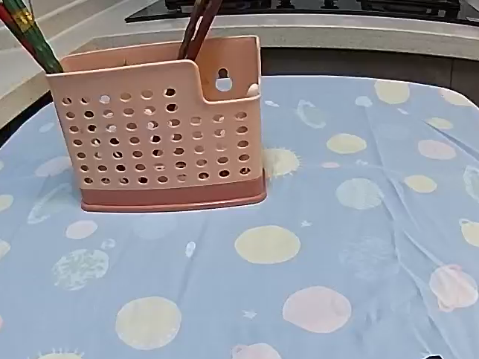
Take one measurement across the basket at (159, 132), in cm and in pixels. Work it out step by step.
Physical span ≈ 15.9 cm
Opposite edges: (151, 44), (167, 210)
Apparent span = √((167 - 151)² + (210 - 44)²) = 167 px
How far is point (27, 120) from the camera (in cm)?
66.2
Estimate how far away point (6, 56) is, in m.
0.832
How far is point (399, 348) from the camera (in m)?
0.291
